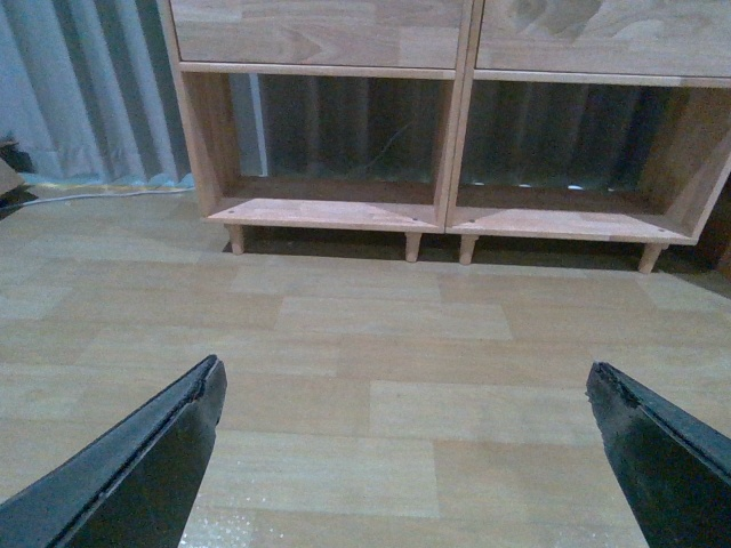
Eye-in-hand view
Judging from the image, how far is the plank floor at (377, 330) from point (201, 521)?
46.9 centimeters.
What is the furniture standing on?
It is standing on a pale wood-look floor with a plank pattern.
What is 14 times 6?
It's 84.
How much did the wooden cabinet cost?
The photo doesn't show what the cabinet cost, so I can't tell.
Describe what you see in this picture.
Two dark gripper fingers reach in from the lower corners over a bare, light wood-look floor, with low wooden cabinets with open shelves on short legs and a bluish-grey curtain behind.
